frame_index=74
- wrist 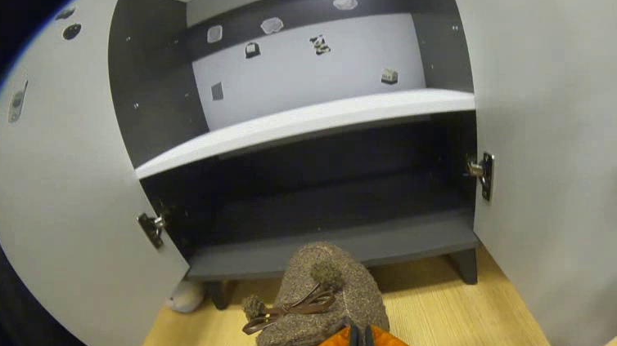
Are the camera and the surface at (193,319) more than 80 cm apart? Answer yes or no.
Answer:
No
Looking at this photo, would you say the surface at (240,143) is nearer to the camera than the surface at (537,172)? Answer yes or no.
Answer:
No
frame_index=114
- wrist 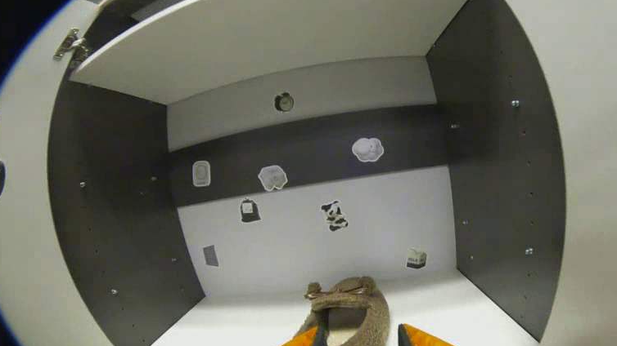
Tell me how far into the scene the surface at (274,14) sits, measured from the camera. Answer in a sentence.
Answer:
By my estimate, the surface at (274,14) is 26.6 cm from the camera.
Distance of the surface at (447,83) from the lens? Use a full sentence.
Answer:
The distance from the camera to the surface at (447,83) comes out to 34.0 cm.
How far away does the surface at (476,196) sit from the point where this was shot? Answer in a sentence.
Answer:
The estimated depth of the surface at (476,196) from the camera is 31.0 cm.
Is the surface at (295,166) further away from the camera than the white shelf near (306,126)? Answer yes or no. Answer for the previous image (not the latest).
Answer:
Yes
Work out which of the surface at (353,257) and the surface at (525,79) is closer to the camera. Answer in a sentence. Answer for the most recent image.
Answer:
In the comparison between the surface at (353,257) and the surface at (525,79), the closer to the camera is the surface at (525,79).
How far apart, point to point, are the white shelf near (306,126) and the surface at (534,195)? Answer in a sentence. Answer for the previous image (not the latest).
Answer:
In the real scene, the white shelf near (306,126) and the surface at (534,195) are separated by 25.2 cm, point to point.
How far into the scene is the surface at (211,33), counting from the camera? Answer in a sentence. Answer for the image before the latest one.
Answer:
From the lens, the surface at (211,33) is about 52.8 cm away.
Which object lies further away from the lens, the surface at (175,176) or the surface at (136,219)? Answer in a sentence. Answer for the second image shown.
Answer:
Depth comparison of the surface at (175,176) and the surface at (136,219): the farther is the surface at (175,176).
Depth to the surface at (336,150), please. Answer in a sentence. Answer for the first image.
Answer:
Measured from the camera, the surface at (336,150) is 57.7 cm away.
